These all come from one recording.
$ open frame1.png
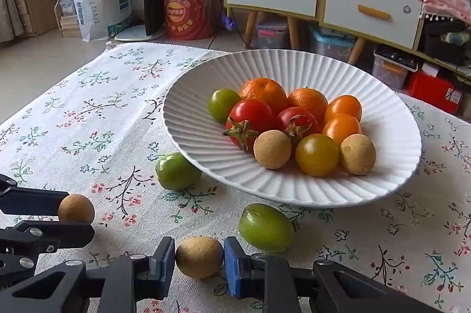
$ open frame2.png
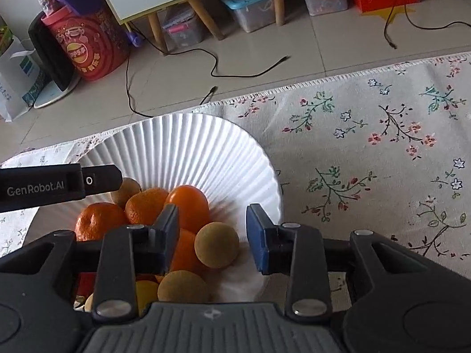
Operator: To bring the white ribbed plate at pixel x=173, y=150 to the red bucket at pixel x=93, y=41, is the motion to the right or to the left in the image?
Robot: left
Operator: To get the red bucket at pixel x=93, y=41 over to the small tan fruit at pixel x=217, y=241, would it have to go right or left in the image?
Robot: right
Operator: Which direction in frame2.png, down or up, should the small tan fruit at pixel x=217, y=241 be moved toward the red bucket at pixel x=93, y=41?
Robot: up
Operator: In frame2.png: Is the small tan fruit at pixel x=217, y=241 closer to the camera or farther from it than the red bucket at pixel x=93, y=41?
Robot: closer
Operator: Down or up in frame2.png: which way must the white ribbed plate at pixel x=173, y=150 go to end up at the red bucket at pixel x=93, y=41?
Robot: up
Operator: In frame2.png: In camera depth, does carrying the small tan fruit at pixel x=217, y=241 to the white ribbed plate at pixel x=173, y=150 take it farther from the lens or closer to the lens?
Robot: farther
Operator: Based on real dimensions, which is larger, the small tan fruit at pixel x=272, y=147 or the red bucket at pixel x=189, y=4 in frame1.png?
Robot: the red bucket
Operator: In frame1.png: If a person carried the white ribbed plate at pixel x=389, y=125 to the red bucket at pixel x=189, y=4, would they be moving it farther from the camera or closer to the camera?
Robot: farther
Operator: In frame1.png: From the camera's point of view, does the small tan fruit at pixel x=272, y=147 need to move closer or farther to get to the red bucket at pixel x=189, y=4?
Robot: farther
